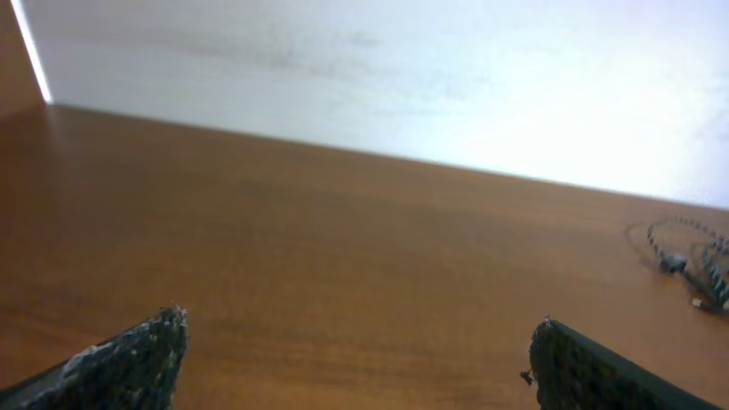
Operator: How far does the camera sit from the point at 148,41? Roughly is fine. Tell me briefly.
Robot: Around 22 inches.
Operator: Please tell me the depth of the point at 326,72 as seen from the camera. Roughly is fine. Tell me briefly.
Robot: Maybe 22 inches.
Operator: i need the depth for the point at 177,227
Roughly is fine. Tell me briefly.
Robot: I'd estimate 15 inches.
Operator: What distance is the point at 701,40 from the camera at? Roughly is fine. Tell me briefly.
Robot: Around 20 inches.
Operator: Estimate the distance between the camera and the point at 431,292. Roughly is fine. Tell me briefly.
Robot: Its depth is about 14 inches.
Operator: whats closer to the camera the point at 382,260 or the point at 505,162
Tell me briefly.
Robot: The closer one is the point at 382,260.
